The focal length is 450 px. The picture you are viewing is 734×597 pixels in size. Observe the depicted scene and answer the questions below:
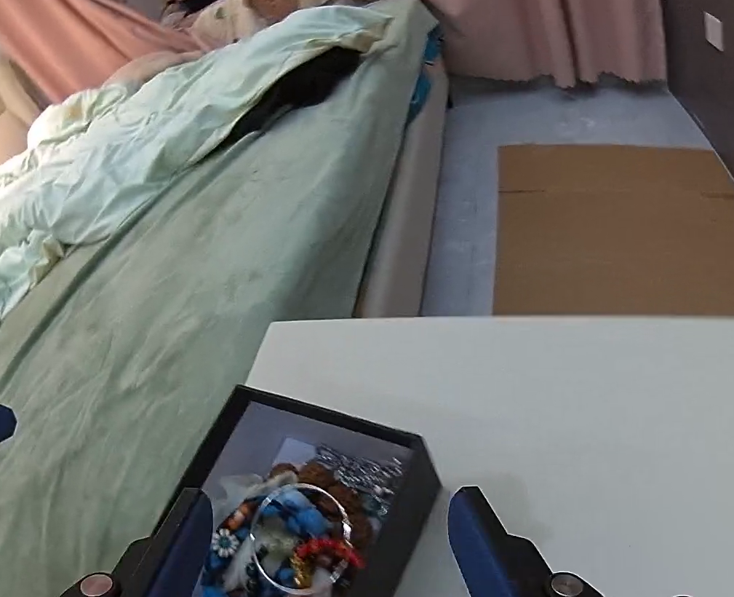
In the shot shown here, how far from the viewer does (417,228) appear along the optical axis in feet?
2.615

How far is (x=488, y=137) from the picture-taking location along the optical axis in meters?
1.311

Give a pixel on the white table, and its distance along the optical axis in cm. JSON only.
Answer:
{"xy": [649, 435], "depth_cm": 19.3}

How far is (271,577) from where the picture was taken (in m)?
0.177

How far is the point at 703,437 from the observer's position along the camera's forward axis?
0.179m

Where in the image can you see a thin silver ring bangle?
(297, 536)

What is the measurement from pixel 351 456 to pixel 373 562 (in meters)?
0.080

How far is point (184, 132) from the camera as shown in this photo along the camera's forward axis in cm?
63.5

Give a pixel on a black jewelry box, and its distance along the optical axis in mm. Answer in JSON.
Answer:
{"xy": [398, 562], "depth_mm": 173}

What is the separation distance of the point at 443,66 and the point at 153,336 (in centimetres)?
138.9

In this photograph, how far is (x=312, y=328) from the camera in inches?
12.59

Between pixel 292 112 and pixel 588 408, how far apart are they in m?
0.634

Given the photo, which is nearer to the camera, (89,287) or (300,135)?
(89,287)

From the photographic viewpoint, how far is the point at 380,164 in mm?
635

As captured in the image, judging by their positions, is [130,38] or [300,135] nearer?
[300,135]

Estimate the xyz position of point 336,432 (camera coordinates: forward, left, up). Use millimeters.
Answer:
(210, 14, -64)

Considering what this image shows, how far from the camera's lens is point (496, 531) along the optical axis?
0.281 feet

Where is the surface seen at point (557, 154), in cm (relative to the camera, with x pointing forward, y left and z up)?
(115.4, -53.9, 42.5)

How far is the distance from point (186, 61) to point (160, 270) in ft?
4.428

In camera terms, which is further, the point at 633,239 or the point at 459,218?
the point at 459,218
